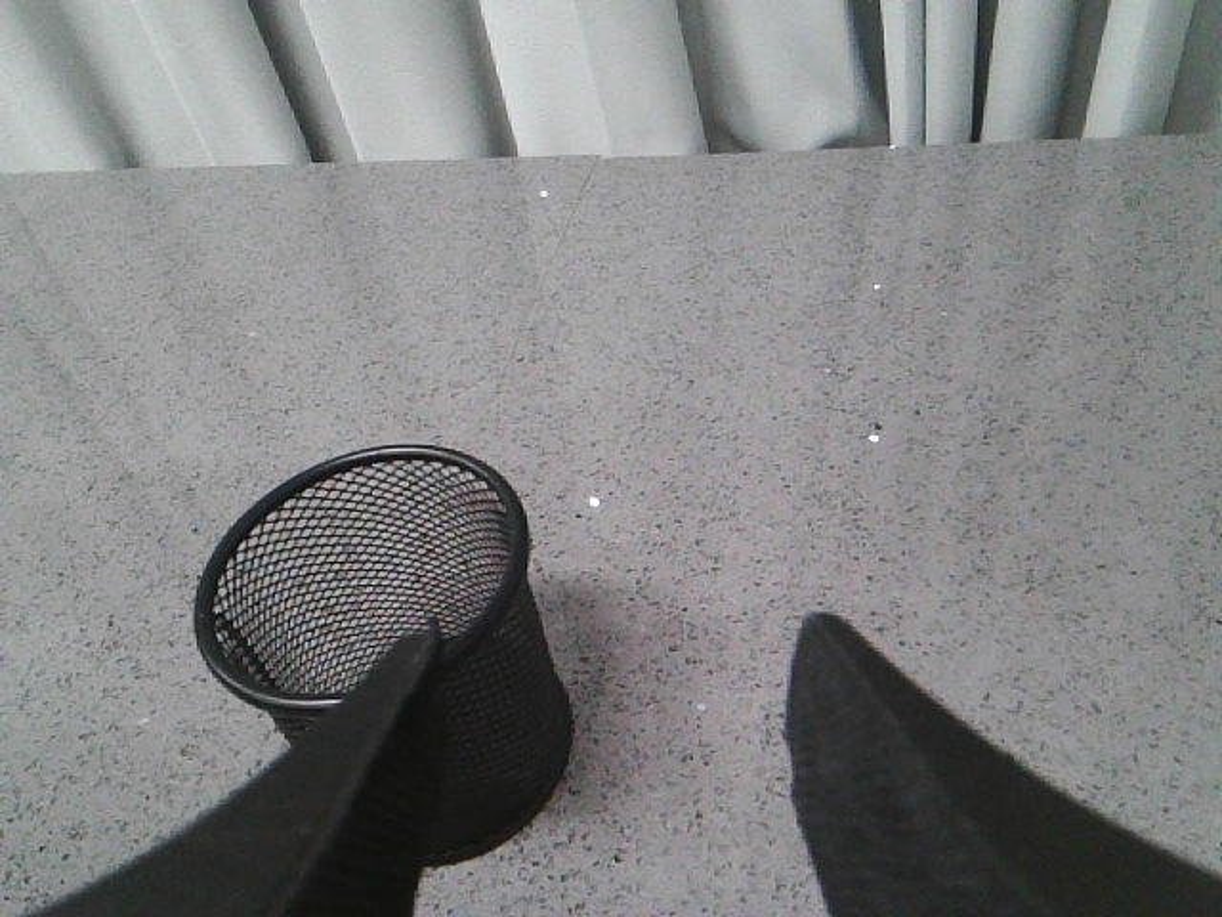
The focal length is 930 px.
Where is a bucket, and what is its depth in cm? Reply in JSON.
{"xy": [371, 600], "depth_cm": 31.6}
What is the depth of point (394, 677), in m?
0.098
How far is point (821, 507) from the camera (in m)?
0.370
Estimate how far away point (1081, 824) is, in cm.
6.9
